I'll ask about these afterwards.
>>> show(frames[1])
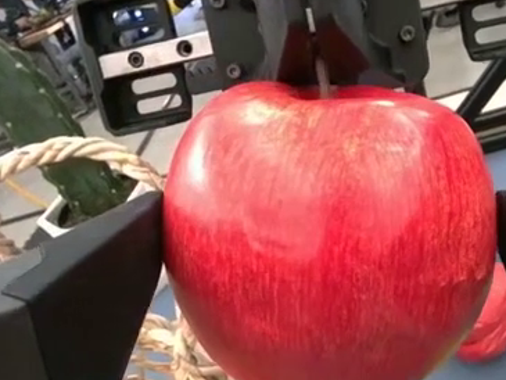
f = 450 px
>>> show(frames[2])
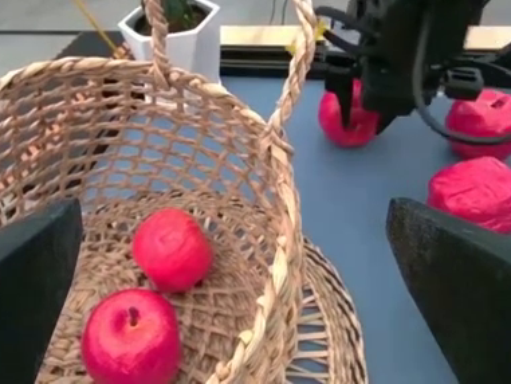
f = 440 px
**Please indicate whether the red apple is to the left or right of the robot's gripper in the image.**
left

